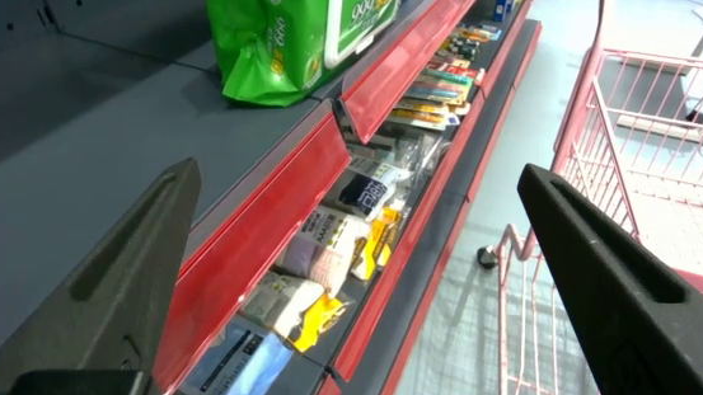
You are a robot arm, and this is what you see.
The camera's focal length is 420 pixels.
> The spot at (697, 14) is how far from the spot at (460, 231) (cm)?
Close to 262 cm.
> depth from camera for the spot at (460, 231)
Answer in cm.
Around 140 cm.
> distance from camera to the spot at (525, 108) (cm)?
Approximately 192 cm.
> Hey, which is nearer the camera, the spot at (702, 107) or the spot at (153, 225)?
That would be the spot at (153, 225).
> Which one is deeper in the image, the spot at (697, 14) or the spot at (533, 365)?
The spot at (697, 14) is farther.
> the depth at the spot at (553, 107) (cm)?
Somewhere near 194 cm.
